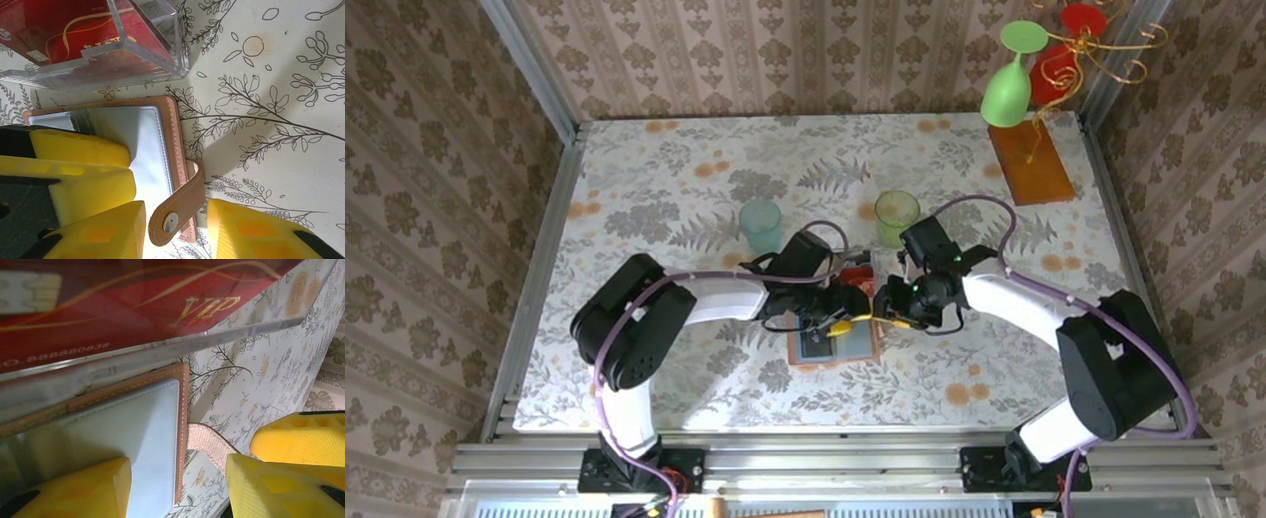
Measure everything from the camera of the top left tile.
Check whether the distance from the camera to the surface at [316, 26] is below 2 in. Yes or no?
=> no
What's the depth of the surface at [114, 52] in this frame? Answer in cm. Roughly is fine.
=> That's 8 cm.
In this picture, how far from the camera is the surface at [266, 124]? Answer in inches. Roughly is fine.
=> 4 in, roughly.
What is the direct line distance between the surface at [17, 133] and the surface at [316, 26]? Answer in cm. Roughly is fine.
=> 16 cm
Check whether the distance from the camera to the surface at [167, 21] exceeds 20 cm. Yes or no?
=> no
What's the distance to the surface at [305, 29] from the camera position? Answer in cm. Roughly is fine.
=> 8 cm or so.
